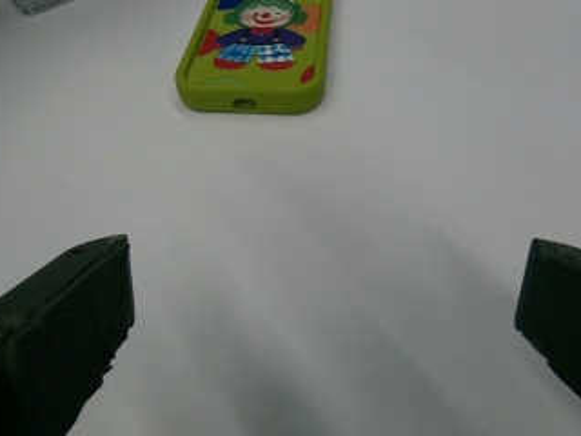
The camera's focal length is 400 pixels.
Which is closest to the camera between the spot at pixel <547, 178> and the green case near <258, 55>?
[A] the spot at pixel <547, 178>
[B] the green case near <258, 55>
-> A
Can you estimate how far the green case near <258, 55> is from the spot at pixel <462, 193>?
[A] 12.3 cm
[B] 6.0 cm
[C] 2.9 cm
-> A
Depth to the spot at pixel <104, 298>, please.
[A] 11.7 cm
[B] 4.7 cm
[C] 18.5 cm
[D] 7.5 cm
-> D
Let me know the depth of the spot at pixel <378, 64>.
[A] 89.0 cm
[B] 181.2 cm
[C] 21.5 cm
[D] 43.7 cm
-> C
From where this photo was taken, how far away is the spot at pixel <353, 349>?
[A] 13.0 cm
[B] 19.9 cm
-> A
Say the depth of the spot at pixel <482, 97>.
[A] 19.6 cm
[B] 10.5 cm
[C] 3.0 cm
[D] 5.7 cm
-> A
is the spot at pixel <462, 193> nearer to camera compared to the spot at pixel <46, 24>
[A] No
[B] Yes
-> B
